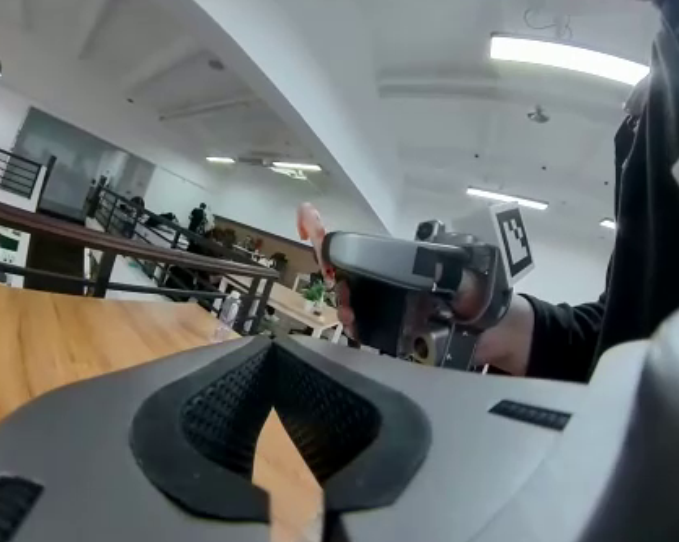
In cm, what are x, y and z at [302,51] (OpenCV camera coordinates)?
(-17.2, -151.8, 129.9)

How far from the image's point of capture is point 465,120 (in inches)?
109.85

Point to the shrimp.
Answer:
[311, 229]

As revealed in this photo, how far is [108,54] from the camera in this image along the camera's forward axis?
2103 mm

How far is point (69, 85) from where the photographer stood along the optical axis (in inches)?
84.09

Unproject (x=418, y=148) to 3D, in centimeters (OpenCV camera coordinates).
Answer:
(131.6, -186.0, 364.2)

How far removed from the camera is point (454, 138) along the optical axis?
10.501ft

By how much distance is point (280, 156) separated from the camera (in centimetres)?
515.5

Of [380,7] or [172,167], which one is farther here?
[172,167]

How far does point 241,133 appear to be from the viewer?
15.087 feet

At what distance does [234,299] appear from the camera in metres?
0.866

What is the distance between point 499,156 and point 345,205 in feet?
10.456

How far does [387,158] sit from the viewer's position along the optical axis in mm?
3539

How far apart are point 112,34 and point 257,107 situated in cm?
294.0

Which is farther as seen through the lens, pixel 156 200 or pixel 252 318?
pixel 156 200

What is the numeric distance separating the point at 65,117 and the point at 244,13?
18.367 feet

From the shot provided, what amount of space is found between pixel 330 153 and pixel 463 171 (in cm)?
295.3

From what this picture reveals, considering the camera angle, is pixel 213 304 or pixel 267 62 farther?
pixel 213 304
